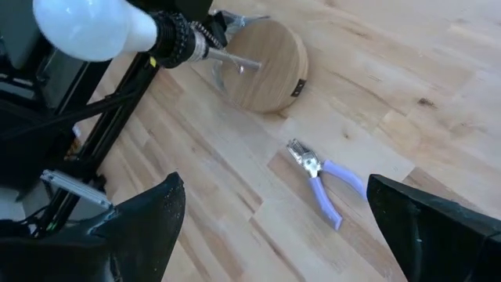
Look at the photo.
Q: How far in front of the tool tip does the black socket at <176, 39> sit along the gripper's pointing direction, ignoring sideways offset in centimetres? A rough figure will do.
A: ~21 cm.
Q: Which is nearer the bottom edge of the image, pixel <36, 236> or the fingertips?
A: Pixel <36, 236>.
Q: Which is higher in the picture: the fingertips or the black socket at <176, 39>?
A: The black socket at <176, 39>.
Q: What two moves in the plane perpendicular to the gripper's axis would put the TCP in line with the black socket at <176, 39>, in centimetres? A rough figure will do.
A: Left: 10 cm, then up: 6 cm.
